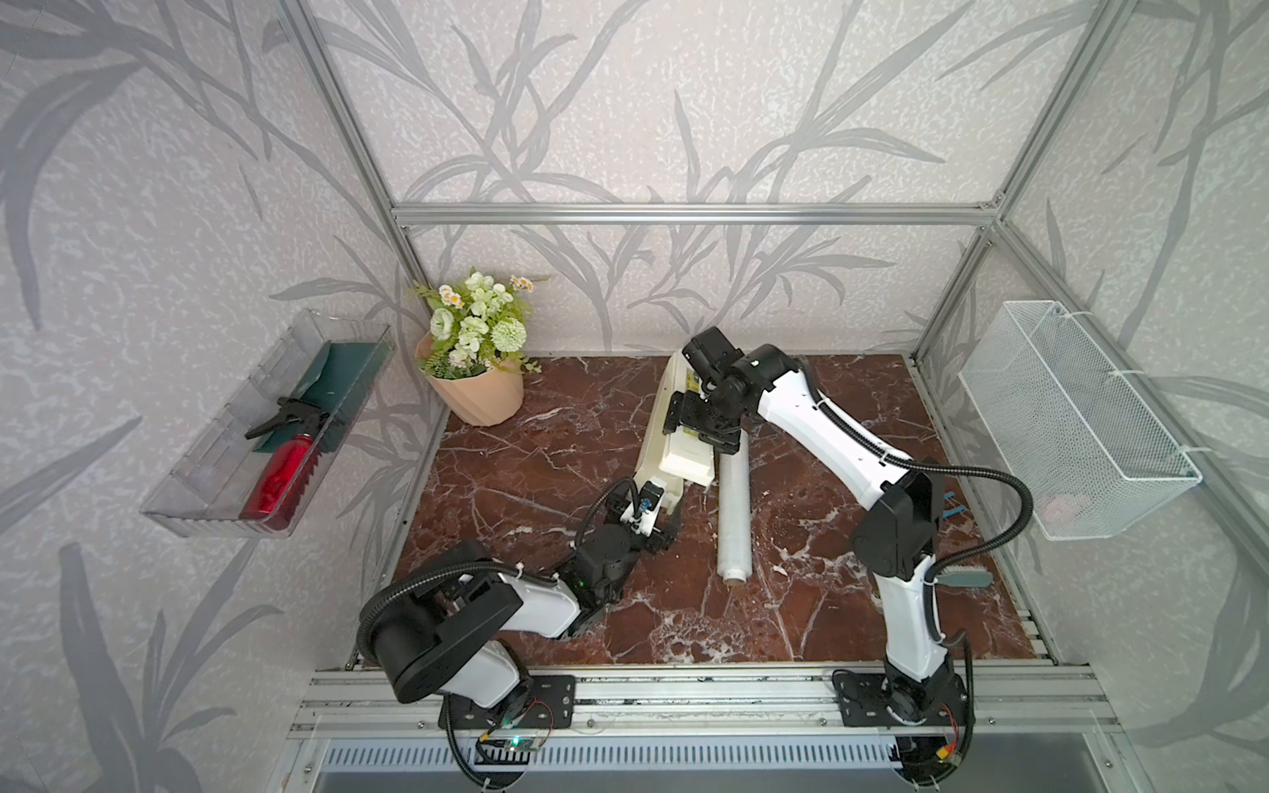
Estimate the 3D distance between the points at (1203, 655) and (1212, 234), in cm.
53.6
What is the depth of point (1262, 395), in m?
0.558
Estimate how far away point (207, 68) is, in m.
0.601
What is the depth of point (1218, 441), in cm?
60.1
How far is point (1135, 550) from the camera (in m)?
0.707
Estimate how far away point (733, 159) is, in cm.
90.7
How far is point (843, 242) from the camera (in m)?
1.045
